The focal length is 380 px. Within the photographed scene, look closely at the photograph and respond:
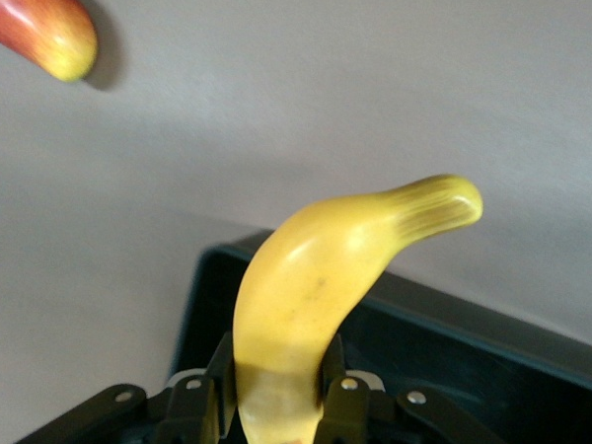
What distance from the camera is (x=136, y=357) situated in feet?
1.231

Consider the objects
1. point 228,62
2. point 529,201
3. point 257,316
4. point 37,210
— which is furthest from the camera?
point 37,210

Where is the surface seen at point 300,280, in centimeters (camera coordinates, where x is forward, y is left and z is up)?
(12.1, -0.1, -1.9)

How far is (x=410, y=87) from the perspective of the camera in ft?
0.932

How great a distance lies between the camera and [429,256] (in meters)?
0.304

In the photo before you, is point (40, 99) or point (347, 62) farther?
point (40, 99)

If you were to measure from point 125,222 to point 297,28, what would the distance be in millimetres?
223

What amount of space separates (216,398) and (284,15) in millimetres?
274

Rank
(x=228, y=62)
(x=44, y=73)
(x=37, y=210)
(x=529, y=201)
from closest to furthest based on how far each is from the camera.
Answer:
(x=529, y=201), (x=228, y=62), (x=44, y=73), (x=37, y=210)

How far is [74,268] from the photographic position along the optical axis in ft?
1.213

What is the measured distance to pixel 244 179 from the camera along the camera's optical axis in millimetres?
321

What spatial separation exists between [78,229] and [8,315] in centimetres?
13.1

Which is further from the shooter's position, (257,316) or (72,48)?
(72,48)

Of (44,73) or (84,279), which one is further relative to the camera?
(84,279)

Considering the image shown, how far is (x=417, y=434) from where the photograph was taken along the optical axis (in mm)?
100

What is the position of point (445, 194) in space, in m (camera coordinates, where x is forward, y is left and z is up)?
(0.117, -0.046, 0.008)

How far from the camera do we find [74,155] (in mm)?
347

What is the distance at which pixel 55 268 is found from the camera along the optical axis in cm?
37.4

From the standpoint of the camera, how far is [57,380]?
399mm

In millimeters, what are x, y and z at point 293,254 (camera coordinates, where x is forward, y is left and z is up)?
(121, 1, -10)

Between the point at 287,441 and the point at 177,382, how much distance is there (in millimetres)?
49

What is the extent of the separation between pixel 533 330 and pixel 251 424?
25.0 centimetres

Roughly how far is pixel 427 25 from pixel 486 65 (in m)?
0.052
